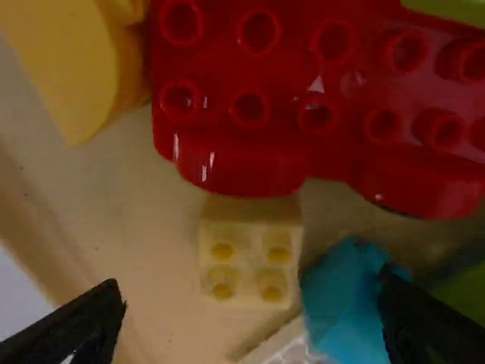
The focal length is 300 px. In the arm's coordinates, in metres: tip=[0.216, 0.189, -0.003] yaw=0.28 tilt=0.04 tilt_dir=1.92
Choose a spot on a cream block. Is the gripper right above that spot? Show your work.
Cream block: at (249, 262)
Where the gripper would land: (250, 285)
Gap right in the image ~ 0.000 m
Gap up in the image ~ 0.009 m
Image right, in the arm's axes = (cos(yaw), sin(yaw)) = (cos(0.28), sin(0.28)) = (0.961, 0.276)
Image up, in the arm's axes = (-sin(yaw), cos(yaw)) = (-0.276, 0.961)
Move = gap right * image right + gap up * image up = 0.000 * (0.961, 0.276) + 0.009 * (-0.276, 0.961) = (-0.002, 0.009) m
Target = tip + move = (0.216, 0.189) + (-0.002, 0.009) = (0.214, 0.198) m
Length of the move = sqrt((-0.002)**2 + 0.009**2) = 0.009 m
Lined up (within 0.02 m)? 0.009 < 0.02, so yes
